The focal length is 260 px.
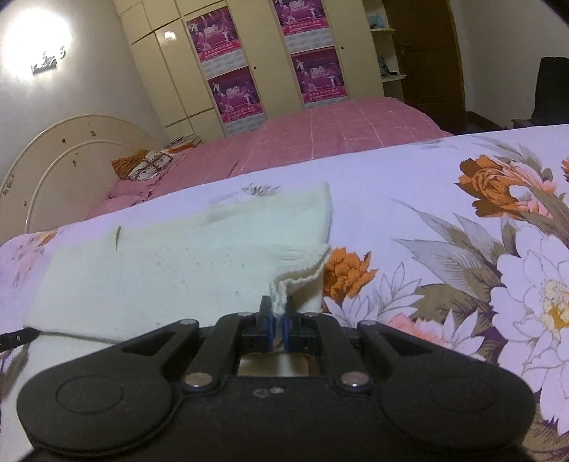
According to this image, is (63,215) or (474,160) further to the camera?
(63,215)

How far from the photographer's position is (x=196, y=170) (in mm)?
1316

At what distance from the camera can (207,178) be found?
45.49 inches

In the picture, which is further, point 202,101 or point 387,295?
point 202,101

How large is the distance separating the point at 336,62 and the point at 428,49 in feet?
4.475

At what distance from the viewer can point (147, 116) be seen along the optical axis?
1859mm

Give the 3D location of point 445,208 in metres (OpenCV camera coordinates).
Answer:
(0.135, -0.029, 0.184)

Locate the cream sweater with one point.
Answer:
(170, 269)

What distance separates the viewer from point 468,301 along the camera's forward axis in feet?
0.403

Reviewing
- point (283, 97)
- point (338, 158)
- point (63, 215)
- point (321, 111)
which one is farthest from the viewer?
point (283, 97)

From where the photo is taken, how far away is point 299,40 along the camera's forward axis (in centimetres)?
160.0

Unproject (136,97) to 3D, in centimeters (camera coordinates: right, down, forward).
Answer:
(-121.7, -122.9, 171.4)

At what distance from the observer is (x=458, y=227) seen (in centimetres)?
16.5

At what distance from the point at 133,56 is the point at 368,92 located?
2114 mm

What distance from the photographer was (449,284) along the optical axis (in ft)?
0.447

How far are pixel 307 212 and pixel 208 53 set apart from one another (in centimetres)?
219.4

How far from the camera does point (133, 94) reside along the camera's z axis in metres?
1.680

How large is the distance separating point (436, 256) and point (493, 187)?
11.3 cm
